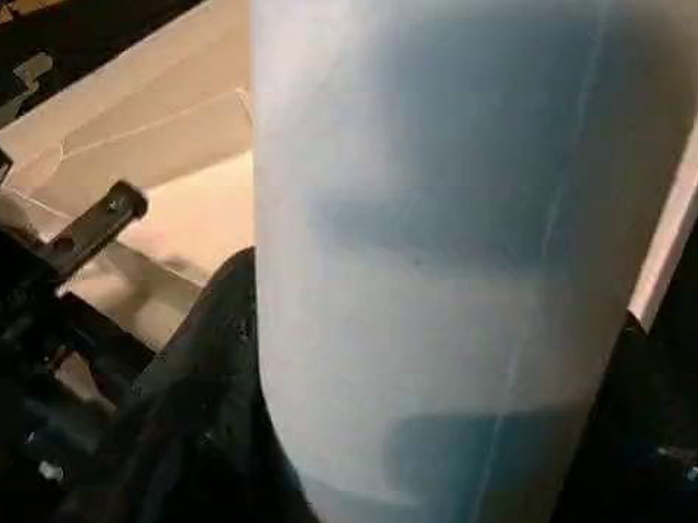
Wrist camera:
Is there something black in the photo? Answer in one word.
Yes

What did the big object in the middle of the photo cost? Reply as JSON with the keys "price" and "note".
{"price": null, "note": "The photo doesn't show what it cost, so I can't tell."}

Find the depth of the point at (471, 173).
Its depth is about 4.8 centimeters.

In three-dimensional space, how far apart are the point at (471, 173) and the spot at pixel (578, 239)?
Around 1.3 centimeters, point to point.

how far apart the spot at pixel (399, 249) and the spot at pixel (335, 510)
They're about 3.6 centimeters apart.

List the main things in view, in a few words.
Pale translucent tapered object, black gripper parts, beige surfaces

distance from camera to the spot at pixel (430, 116)?
4.7 centimeters or so.

